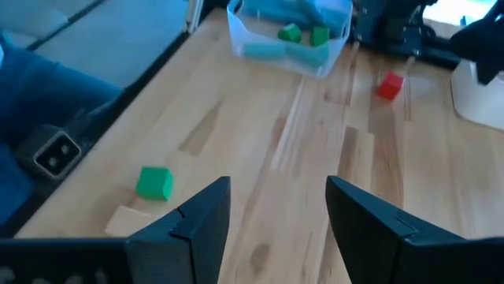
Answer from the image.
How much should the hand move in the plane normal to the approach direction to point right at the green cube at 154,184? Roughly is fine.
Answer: Left by 0.12 m, down by 0.09 m.
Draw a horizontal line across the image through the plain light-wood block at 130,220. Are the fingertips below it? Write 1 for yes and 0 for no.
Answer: 0.
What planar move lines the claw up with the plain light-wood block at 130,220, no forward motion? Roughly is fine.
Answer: Left by 0.14 m, down by 0.11 m.
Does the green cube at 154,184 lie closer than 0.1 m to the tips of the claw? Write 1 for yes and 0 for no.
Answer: 0
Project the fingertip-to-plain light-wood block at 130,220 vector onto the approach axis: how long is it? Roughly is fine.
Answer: 0.12 m.
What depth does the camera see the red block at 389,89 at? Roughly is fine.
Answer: 0.42 m.
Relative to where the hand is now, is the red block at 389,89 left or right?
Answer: Right.
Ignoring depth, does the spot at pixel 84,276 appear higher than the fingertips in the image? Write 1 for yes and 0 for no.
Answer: 0.
